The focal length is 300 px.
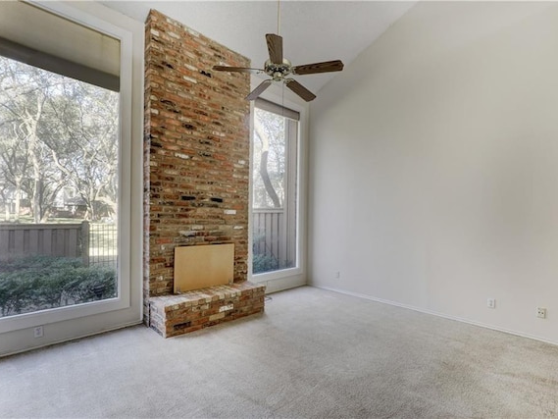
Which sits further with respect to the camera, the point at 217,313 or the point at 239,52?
the point at 239,52

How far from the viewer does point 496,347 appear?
311 cm

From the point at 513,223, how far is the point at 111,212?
4.52 metres

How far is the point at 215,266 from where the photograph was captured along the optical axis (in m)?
4.07

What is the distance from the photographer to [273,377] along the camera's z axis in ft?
8.07

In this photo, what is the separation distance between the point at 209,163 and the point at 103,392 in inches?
107

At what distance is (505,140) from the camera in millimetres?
3531

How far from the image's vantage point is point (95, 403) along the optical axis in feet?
6.80

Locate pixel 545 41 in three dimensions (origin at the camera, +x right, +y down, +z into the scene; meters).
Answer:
(2.87, -1.81, 3.30)

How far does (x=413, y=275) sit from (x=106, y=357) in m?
3.81

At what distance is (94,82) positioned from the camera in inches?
128

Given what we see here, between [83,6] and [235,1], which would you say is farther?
[235,1]

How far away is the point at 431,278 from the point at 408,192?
1.21m

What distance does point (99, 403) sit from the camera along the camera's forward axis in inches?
81.7

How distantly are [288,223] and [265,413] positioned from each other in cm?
362

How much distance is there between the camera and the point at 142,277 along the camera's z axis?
357 centimetres

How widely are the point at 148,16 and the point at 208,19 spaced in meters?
0.71

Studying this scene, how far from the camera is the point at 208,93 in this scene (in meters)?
4.04

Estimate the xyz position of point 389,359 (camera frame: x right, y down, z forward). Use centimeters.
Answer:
(102, 138, 280)

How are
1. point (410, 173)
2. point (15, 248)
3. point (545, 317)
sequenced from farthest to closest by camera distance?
point (410, 173)
point (545, 317)
point (15, 248)

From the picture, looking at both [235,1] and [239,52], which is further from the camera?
[239,52]

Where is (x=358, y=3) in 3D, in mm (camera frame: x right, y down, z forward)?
(1056, -2740, 4048)

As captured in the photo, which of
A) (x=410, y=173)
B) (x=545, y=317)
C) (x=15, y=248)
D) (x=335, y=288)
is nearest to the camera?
(x=15, y=248)
